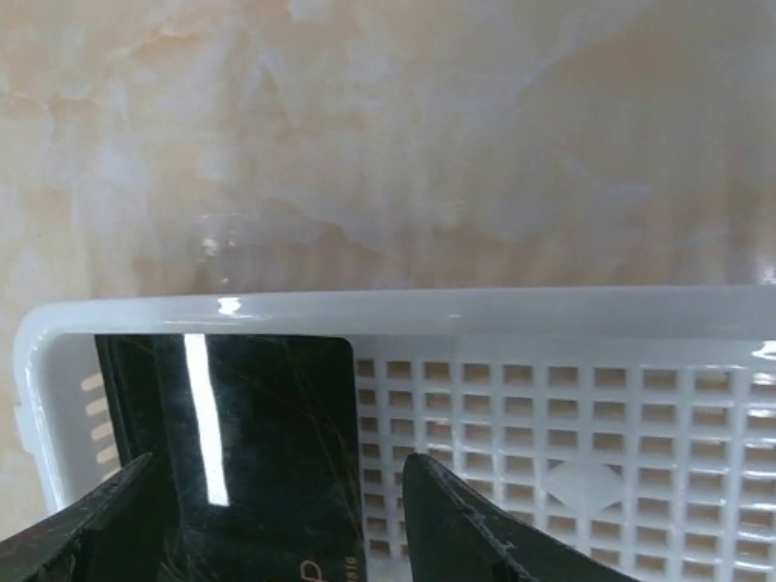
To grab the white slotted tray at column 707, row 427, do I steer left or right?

Right, as far as I can tell.

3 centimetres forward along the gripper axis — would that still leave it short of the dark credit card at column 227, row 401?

No.

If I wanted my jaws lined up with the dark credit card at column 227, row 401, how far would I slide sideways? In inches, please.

My estimate is 0.5 inches left.

